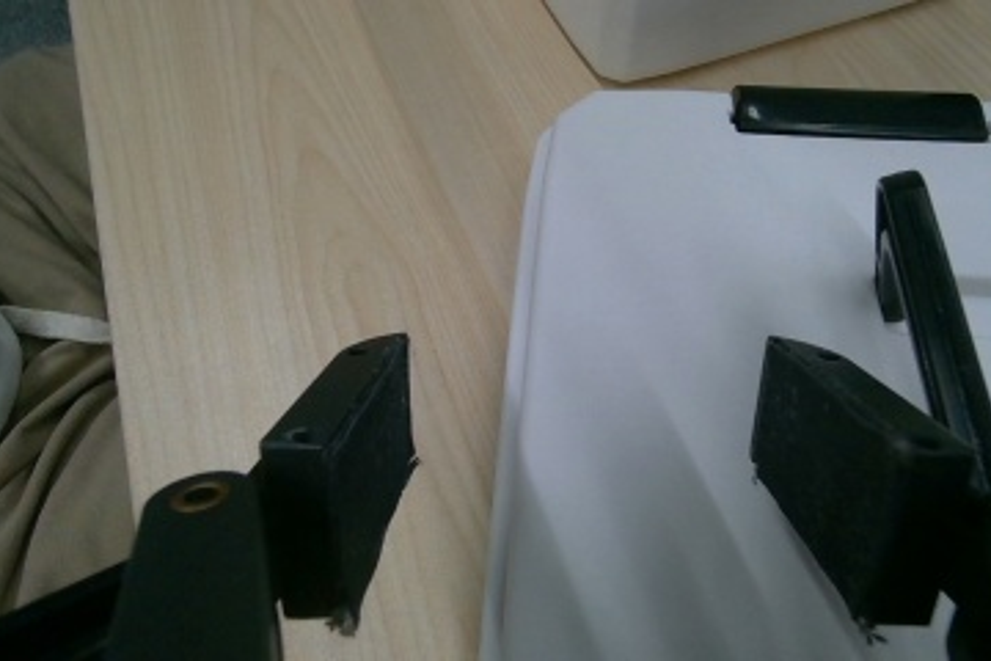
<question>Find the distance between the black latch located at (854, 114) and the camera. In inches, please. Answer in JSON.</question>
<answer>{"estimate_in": 6.4}</answer>
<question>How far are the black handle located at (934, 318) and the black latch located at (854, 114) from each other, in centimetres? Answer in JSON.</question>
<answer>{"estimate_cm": 8.7}</answer>
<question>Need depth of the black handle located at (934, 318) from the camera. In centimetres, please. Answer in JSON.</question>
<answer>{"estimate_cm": 10.2}</answer>
